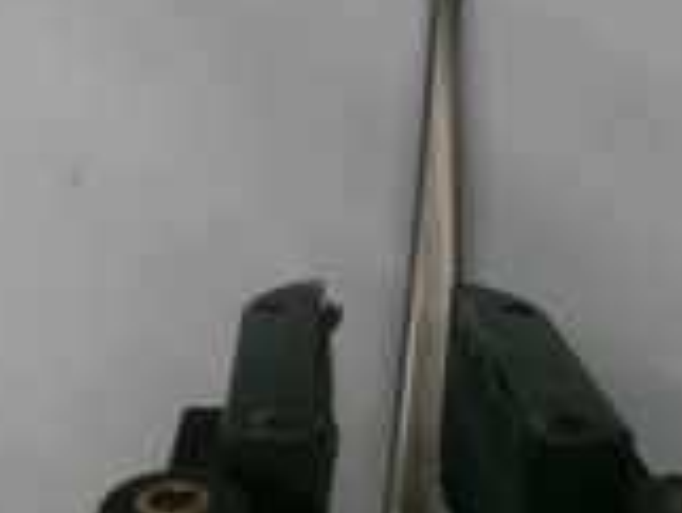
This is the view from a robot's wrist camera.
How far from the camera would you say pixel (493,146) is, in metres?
Looks like 0.142 metres.

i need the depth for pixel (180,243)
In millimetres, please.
Roughly 138 millimetres.

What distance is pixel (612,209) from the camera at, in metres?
That's 0.140 metres.

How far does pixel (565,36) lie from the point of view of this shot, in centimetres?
Approximately 14.7 centimetres.

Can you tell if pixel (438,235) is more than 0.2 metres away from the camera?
nope

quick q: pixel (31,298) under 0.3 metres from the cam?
yep

